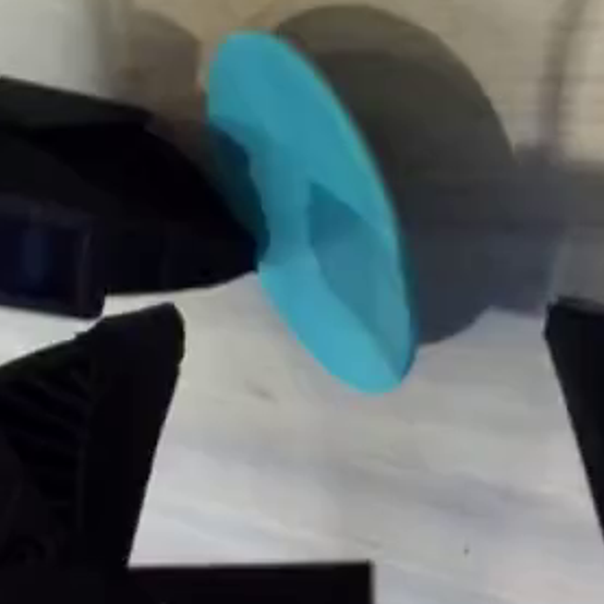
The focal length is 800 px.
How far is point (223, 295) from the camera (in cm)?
31.6
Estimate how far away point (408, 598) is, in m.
0.326
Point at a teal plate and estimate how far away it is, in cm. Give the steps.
Location: (297, 171)
Edges: (237, 33), (389, 388)
Span in the image = √((389 - 237)² + (388 - 33)²) = 386 px
Physical span ≈ 11.2 cm
Distance = focal length · physical span / span in the image = 800 · 11.2 / 386 = 23.2 cm
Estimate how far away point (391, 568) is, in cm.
32.5
